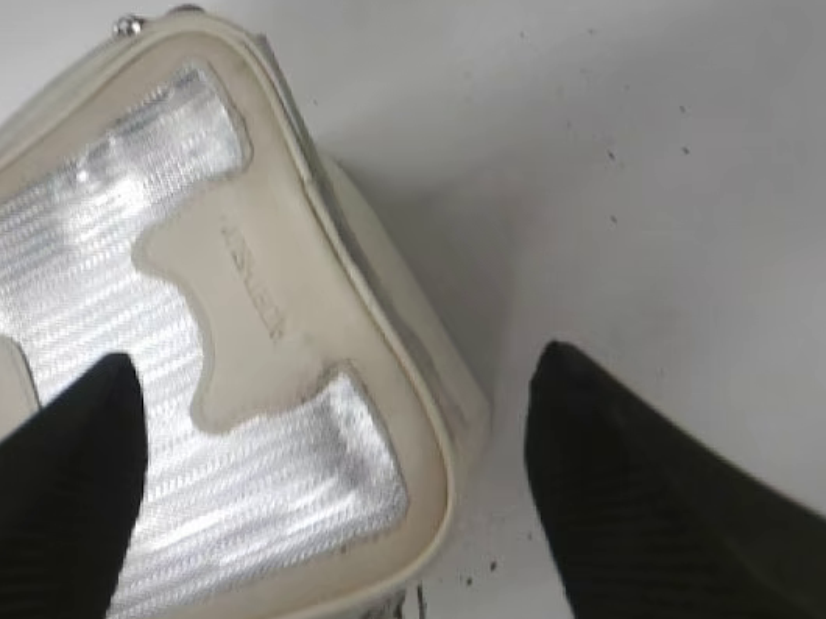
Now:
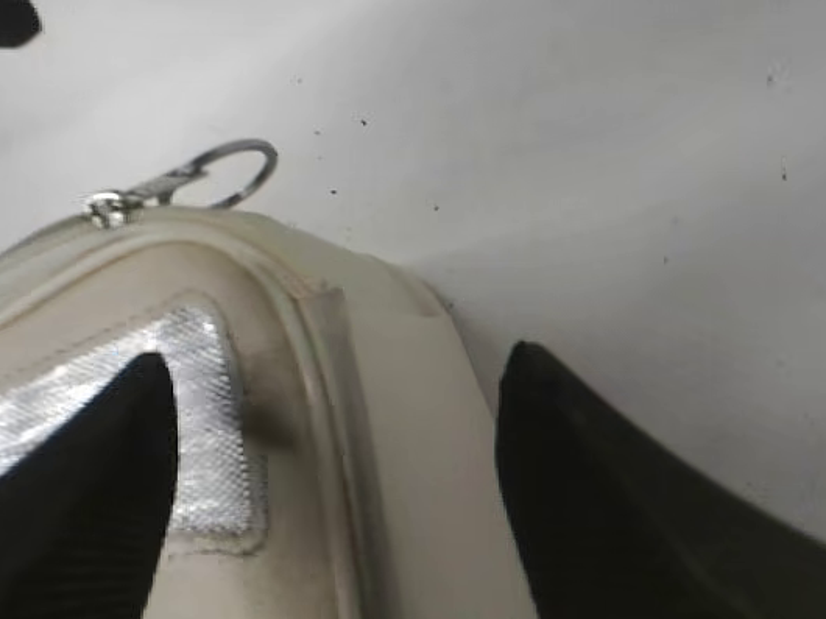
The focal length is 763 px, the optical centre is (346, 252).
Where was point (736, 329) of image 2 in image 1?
[507, 97]
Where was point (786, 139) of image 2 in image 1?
out of view
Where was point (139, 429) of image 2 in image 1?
on the gripper
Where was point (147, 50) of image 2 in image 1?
[66, 17]
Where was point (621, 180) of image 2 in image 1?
[421, 26]
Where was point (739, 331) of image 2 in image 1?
[509, 97]
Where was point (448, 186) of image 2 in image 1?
[311, 57]
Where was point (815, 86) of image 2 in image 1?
out of view
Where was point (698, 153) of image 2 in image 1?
out of view
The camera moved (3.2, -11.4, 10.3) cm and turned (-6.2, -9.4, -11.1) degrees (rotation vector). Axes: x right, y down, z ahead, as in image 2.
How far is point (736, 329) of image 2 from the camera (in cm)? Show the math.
Same point in image 1: (507, 97)
Lens distortion: small
Without the rotation = (507, 97) rotated by (6.2, 9.4, 11.1) degrees = (688, 48)
Disparity in y = 48 − 329 = -281 px
Pixels from centre = 48 − 252 = -204 px
Depth = (focal length × move down − pixels from centre × move ahead) / disparity = (763 × (-11.4) − (-204) × 10.3) / (-281) = (-8698.2 − (-2101.2)) / (-281) = -6597 / (-281) = 23.5 cm
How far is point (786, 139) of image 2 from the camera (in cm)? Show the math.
Same point in image 1: out of view, so can't triangulate
Estimated depth ≈ 23.7 cm
